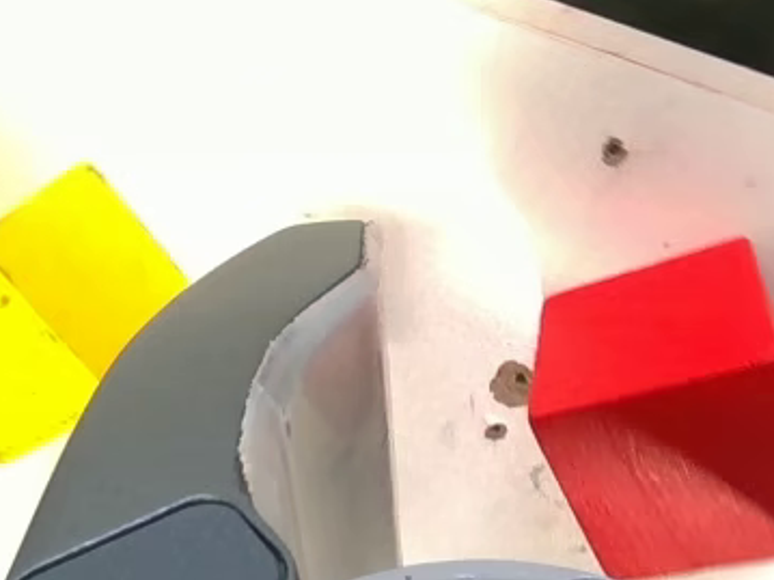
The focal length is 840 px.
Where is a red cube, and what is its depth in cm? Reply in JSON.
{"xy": [682, 412], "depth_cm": 12.8}
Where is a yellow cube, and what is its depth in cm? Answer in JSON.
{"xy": [31, 309], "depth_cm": 15.0}
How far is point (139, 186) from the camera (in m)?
0.179
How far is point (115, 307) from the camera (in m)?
0.168
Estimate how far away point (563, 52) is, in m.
0.145
